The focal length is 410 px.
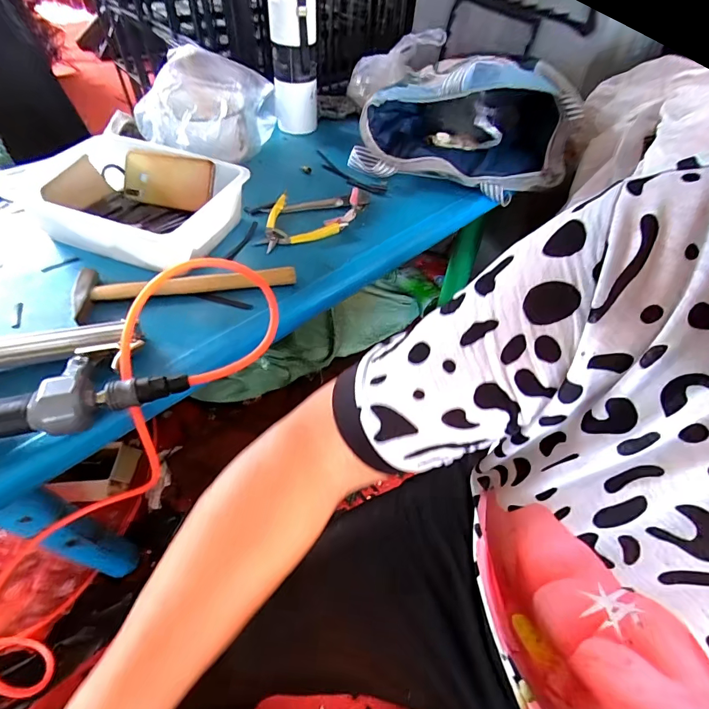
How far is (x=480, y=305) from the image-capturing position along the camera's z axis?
216 millimetres

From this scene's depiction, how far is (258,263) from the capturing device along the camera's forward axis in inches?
23.62

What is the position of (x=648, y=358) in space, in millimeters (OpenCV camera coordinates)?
(126, 2, 175)

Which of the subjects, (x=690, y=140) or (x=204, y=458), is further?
(x=204, y=458)

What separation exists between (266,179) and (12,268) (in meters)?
0.46

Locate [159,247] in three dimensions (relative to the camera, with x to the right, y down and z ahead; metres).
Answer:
(-0.256, -0.141, 0.535)

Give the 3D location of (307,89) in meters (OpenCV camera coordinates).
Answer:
(-0.100, -0.562, 0.864)

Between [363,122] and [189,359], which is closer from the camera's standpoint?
[189,359]

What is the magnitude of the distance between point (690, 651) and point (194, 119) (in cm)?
85.9

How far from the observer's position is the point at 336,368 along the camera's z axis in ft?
3.67

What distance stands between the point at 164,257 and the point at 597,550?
1.837ft

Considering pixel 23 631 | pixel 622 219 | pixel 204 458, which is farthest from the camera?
pixel 204 458

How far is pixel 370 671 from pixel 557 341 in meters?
0.36

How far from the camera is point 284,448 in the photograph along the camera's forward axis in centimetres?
24.4

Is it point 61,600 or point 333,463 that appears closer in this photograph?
point 333,463

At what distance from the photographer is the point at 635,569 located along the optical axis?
209 millimetres

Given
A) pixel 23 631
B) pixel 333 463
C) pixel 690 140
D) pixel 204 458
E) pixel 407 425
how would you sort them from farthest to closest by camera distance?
pixel 204 458, pixel 23 631, pixel 690 140, pixel 333 463, pixel 407 425

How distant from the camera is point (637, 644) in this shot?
209 mm

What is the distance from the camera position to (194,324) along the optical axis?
506 mm

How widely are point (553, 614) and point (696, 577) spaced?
0.291 feet

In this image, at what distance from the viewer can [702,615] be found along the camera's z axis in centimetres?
19.1

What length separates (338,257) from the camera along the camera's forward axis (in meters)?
0.61

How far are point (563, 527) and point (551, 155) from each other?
658 mm
